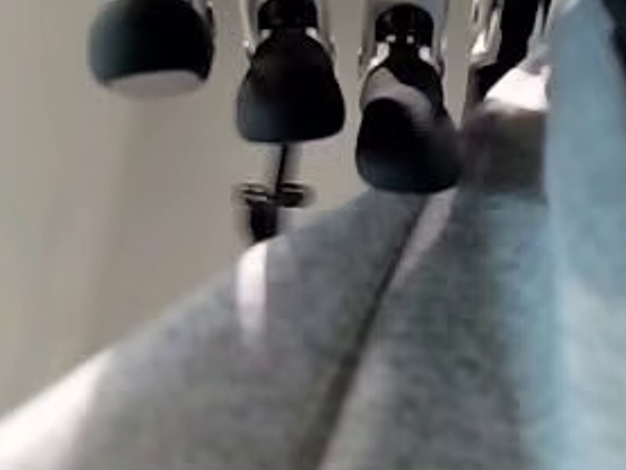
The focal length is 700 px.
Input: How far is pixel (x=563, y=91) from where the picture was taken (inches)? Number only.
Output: 3.7
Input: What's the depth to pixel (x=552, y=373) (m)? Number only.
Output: 0.081
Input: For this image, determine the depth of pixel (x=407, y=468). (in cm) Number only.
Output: 8.1
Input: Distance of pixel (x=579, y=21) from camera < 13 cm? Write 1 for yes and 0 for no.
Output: 1
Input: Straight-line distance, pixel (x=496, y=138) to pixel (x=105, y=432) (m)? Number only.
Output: 0.067
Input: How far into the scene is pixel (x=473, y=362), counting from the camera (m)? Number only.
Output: 0.087
